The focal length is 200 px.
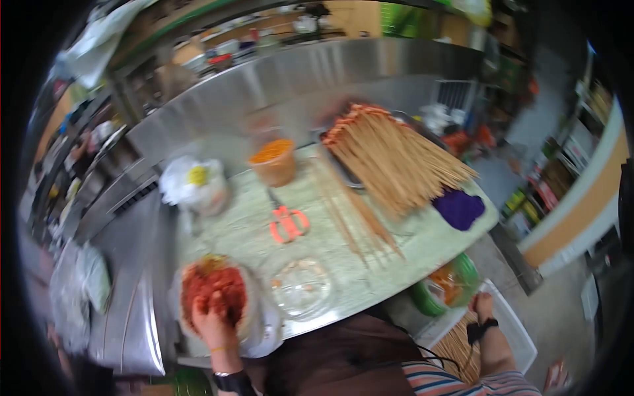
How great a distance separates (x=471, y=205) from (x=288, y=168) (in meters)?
0.524

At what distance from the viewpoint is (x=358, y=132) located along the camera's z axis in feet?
1.883

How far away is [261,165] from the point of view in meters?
0.530

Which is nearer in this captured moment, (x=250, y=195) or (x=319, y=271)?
(x=319, y=271)

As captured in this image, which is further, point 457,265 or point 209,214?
point 457,265

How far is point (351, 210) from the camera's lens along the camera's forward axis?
0.524 m

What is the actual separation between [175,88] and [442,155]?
85.2cm

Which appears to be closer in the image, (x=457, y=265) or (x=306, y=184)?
(x=306, y=184)

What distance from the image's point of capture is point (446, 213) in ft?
1.548

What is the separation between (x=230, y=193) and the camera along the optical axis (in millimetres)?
597

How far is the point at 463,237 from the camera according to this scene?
17.46 inches

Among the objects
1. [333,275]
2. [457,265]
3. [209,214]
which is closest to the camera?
[333,275]

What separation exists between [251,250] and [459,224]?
0.556 meters

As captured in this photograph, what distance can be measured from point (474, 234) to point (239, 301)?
0.609 meters

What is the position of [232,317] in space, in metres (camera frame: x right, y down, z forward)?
(-0.201, 0.231, 0.355)

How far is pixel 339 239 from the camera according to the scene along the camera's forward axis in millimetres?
483

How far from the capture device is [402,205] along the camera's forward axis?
433mm

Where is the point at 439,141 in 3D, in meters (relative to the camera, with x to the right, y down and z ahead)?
(0.389, -0.233, 0.594)

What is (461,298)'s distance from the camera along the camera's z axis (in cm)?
63.8

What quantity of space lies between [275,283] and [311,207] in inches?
8.56

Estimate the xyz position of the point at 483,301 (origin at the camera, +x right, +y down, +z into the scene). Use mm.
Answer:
(491, 289, 448)

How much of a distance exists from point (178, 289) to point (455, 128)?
150.4 centimetres

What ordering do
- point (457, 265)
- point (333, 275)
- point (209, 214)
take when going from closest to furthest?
point (333, 275)
point (209, 214)
point (457, 265)
